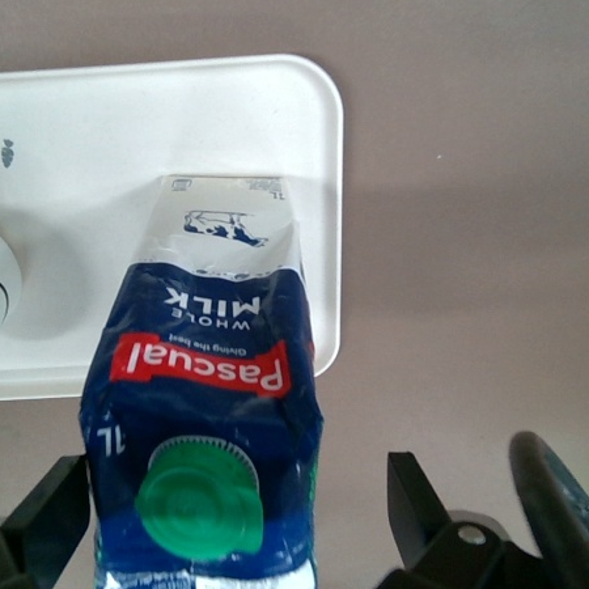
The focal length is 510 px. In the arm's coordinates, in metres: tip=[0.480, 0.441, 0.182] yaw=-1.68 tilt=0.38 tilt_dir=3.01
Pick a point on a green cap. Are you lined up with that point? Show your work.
Green cap: pixel (198, 513)
Where the gripper would land: (238, 461)
Offset right in the image ≈ -0.007 m
Offset up in the image ≈ 0.020 m, after correcting for the viewing angle (in raw pixels, the point is below the landing spot)
Image right, in the arm's axes = (cos(yaw), sin(yaw)) = (cos(-1.68), sin(-1.68)) = (-0.109, -0.994)
Image up, in the arm's axes = (-sin(yaw), cos(yaw)) = (0.994, -0.109)
Move = offset right × image right + offset up × image up = -0.007 × (-0.109, -0.994) + 0.020 × (0.994, -0.109) = (0.021, 0.005) m
New position = tip + move = (0.480, 0.441) + (0.021, 0.005) = (0.501, 0.446) m
Distance to move = √(0.021² + 0.005²) = 0.022 m
Lined up (within 0.02 m)? 0.022 ≥ 0.02, so no
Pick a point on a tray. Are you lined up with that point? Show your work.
Tray: pixel (111, 132)
Where the gripper would land: (238, 461)
Offset right in the image ≈ -0.081 m
Offset up in the image ≈ 0.067 m
Image right, in the arm's axes = (cos(yaw), sin(yaw)) = (cos(-1.68), sin(-1.68)) = (-0.109, -0.994)
Image up, in the arm's axes = (-sin(yaw), cos(yaw)) = (0.994, -0.109)
Move = offset right × image right + offset up × image up = -0.081 × (-0.109, -0.994) + 0.067 × (0.994, -0.109) = (0.075, 0.073) m
New position = tip + move = (0.480, 0.441) + (0.075, 0.073) = (0.555, 0.514) m
Distance to move = √(0.075² + 0.073²) = 0.105 m
Lined up (within 0.02 m)? 0.105 ≥ 0.02, so no
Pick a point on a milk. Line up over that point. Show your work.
Milk: pixel (202, 407)
Where the gripper would land: (238, 461)
Offset right in the image ≈ -0.007 m
Offset up in the image ≈ 0.038 m
Image right, in the arm's axes = (cos(yaw), sin(yaw)) = (cos(-1.68), sin(-1.68)) = (-0.109, -0.994)
Image up, in the arm's axes = (-sin(yaw), cos(yaw)) = (0.994, -0.109)
Move = offset right × image right + offset up × image up = -0.007 × (-0.109, -0.994) + 0.038 × (0.994, -0.109) = (0.039, 0.003) m
New position = tip + move = (0.480, 0.441) + (0.039, 0.003) = (0.519, 0.444) m
Distance to move = √(0.039² + 0.003²) = 0.039 m
Lined up already (within 0.02 m)? 0.039 ≥ 0.02, so no
